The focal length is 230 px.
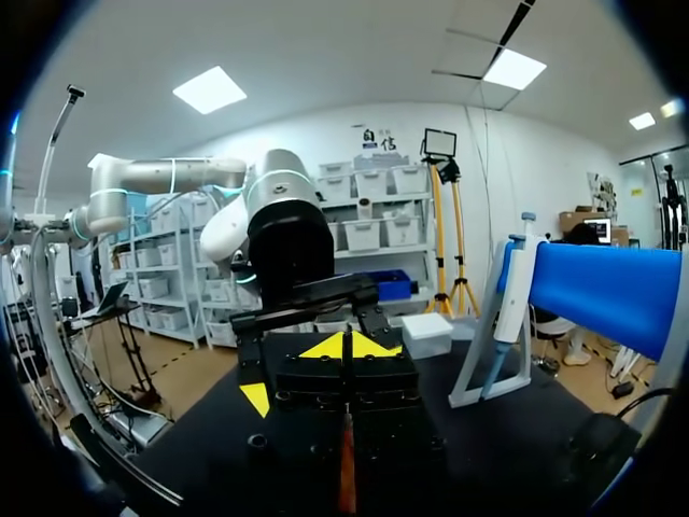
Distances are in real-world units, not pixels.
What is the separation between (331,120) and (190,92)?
1.622 m

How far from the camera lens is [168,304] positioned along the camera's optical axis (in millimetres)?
2038

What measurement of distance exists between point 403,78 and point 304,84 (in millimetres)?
1003

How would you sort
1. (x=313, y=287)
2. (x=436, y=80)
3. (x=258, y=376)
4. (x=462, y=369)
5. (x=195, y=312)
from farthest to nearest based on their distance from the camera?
(x=195, y=312) > (x=436, y=80) > (x=462, y=369) > (x=313, y=287) > (x=258, y=376)

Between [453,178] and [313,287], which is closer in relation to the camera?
[313,287]

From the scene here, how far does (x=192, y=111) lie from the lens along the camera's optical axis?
5.670ft

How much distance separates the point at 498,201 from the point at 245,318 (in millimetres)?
2800

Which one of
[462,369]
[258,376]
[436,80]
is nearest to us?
[258,376]

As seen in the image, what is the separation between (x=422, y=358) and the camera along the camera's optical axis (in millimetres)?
469

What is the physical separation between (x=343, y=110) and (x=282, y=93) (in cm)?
75.3

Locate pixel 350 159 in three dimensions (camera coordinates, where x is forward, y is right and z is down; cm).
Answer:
(230.6, 1.4, -98.3)

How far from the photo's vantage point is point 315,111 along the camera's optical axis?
2.317 metres

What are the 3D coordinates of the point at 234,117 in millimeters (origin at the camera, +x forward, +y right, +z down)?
(2143, -1387, -1612)

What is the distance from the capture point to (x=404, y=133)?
2249 millimetres

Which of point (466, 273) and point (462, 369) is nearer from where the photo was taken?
point (462, 369)

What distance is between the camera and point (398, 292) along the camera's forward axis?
174.7 cm

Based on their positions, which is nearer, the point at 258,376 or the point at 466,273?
the point at 258,376

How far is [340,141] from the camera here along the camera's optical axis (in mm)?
2308

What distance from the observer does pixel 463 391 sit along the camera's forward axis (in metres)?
0.284

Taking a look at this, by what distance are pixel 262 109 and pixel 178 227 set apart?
1.620 metres

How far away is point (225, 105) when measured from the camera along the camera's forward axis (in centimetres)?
177.7

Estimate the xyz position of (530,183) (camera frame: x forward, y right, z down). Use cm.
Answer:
(213.4, 232.6, -87.2)

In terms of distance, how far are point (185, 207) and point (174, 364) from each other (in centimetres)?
172.5
